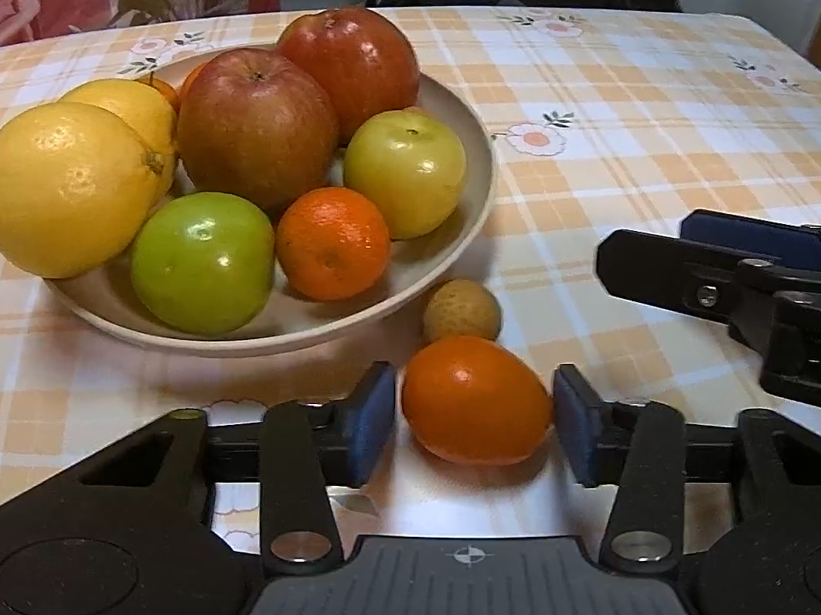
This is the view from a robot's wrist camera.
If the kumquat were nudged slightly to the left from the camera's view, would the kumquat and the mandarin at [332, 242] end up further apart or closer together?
Closer together.
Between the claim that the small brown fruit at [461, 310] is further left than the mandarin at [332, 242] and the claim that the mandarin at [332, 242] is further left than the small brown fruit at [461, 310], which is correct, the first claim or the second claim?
The second claim.
